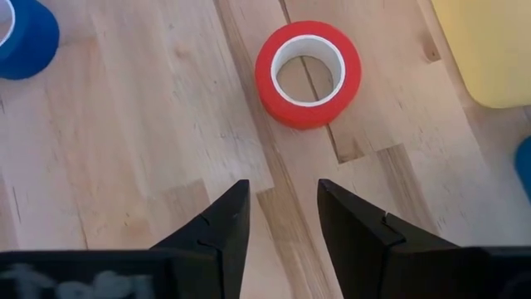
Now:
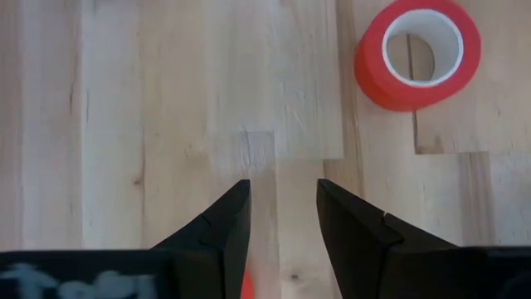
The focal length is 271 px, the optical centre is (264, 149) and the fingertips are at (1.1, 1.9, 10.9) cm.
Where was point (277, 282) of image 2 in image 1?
out of view
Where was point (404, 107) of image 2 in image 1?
[314, 125]
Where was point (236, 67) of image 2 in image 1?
[152, 129]
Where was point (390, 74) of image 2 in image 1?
[286, 101]
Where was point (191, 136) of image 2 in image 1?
[127, 206]
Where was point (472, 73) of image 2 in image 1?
[358, 80]
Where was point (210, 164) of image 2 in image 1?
[150, 227]
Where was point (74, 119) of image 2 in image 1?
[5, 221]
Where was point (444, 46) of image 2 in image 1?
[331, 60]
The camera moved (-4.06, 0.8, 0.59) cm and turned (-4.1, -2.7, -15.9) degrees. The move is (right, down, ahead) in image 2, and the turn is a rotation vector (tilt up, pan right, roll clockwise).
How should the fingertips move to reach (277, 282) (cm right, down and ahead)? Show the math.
In image 1: out of view, so can't triangulate
Depth ≈ 17.1 cm
Right of the camera = (x - centre x) · depth / focal length = (277 - 264) · 17.1 / 271 = 0.8 cm
Down from the camera = (y - centre y) · depth / focal length = (282 - 149) · 17.1 / 271 = 8.4 cm
From the fingertips = (right, down, depth) - fingertips = (0.8, 8.4, 17.1) - (1.1, 1.9, 10.9) = (-0.3, 6.5, 6.2) cm
Between the fingers? no
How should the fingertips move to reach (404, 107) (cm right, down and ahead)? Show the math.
In image 1: (314, 125)
Lens distortion: small
Corrected for the turn = (314, 125) rotated by (4.1, 2.7, 15.9) degrees = (335, 122)
Disparity in x = 335 - 404 = -69 px
Pixels from centre = 335 - 264 = 71 px
Depth = (focal length · move right - pixels from centre · move ahead) / disparity = (271 · (-4.06) - 71 · 0.59) / (-69) = (-1100.26 - 41.89) / (-69) = -1142.15 / (-69) = 16.6 cm
Right of the camera = (x - centre x) · depth / focal length = (404 - 264) · 16.6 / 271 = 8.6 cm
Down from the camera = (y - centre y) · depth / focal length = (107 - 149) · 16.6 / 271 = -2.6 cm
From the fingertips = (right, down, depth) - fingertips = (8.6, -2.6, 16.6) - (1.1, 1.9, 10.9) = (7.5, -4.5, 5.7) cm
Between the fingers? no
